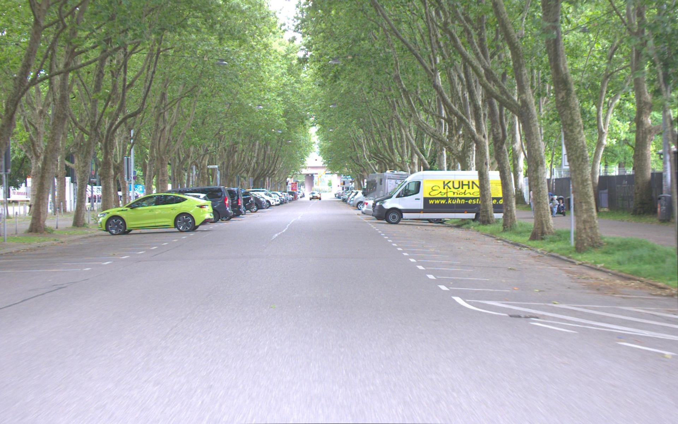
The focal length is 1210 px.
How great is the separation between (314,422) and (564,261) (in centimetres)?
2349

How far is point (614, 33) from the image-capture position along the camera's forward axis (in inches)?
2862

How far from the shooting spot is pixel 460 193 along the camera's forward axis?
191 ft

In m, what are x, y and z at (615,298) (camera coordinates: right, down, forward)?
(4.67, 1.50, 20.26)

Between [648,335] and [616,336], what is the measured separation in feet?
1.37

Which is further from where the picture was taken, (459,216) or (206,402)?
(459,216)

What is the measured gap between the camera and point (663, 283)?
23.7 metres

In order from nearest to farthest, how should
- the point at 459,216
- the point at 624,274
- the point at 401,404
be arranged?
the point at 401,404 < the point at 624,274 < the point at 459,216

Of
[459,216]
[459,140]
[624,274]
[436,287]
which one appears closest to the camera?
[436,287]

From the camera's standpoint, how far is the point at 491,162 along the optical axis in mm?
54296

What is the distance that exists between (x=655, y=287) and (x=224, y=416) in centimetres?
1655

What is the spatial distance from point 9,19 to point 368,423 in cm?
5395

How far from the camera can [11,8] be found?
2468 inches

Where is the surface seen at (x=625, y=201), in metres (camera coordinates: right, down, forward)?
(15.29, -0.31, 64.07)

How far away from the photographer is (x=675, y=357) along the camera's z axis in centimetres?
1208

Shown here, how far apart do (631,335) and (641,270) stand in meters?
12.3

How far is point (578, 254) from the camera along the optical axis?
107 ft

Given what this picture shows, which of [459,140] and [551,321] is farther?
[459,140]

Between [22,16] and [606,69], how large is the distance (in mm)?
35491

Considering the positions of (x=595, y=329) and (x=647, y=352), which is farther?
(x=595, y=329)

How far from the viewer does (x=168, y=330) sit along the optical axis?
13430 millimetres

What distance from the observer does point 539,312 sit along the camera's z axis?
55.0ft

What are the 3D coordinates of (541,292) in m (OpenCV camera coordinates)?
(3.48, 1.43, 20.57)
